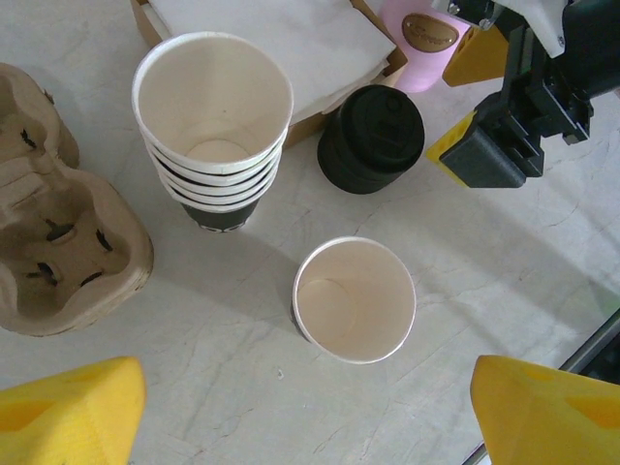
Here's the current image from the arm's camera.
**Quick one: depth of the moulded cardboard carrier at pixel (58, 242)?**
About 30.1 centimeters

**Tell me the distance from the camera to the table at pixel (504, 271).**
About 41.6 centimeters

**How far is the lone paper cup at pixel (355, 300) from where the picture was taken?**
About 37.4 centimeters

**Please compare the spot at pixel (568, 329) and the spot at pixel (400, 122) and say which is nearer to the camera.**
The spot at pixel (400, 122)

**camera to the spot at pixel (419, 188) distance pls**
About 42.6 centimeters

